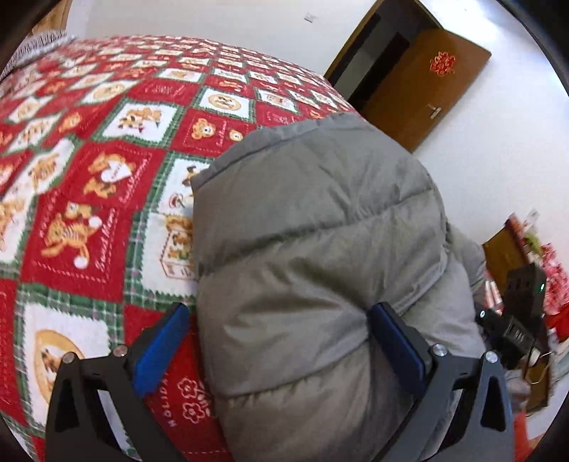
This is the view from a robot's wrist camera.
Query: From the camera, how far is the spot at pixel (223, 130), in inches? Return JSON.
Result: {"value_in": 9.1}
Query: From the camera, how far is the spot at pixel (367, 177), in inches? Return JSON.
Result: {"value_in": 4.0}
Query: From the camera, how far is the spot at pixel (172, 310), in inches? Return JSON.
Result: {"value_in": 3.7}
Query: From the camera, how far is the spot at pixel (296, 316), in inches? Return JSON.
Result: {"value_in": 3.2}
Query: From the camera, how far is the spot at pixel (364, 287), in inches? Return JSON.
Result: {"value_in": 3.7}
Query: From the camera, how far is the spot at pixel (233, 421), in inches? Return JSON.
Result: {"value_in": 2.7}
